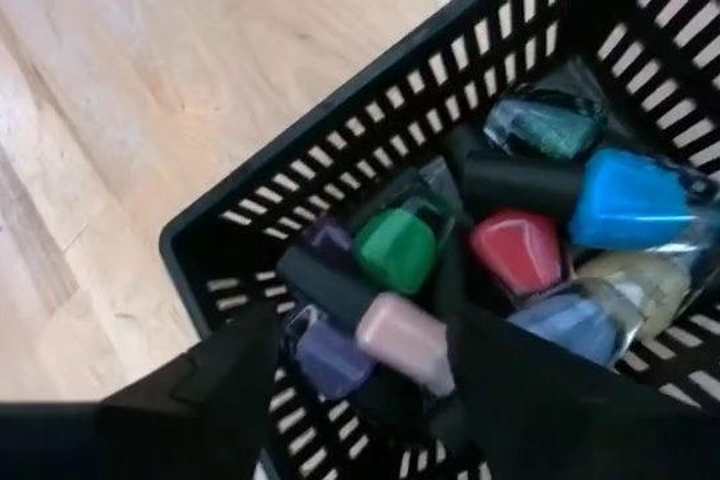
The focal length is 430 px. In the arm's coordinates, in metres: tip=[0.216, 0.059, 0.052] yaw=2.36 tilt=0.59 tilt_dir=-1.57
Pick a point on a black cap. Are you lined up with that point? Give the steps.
Black cap: pixel (534, 186)
Where the gripper would land: (376, 310)
Gap right in the picture: about 0.041 m
Gap up in the picture: about 0.035 m
Picture right, in the arm's axes = (cos(yaw), sin(yaw)) = (cos(2.36), sin(2.36)) = (-0.710, 0.704)
Picture up, in the arm's axes = (-sin(yaw), cos(yaw)) = (-0.704, -0.710)
Move = gap right * picture right + gap up * picture up = 0.041 * (-0.710, 0.704) + 0.035 * (-0.704, -0.710) = (-0.054, 0.004) m
Goal = tip + move = (0.216, 0.059) + (-0.054, 0.004) = (0.162, 0.063) m
Length of the move = sqrt((-0.054)^2 + 0.004^2) = 0.054 m
Lined up (within 0.02 m)? 0.054 >= 0.02, so no
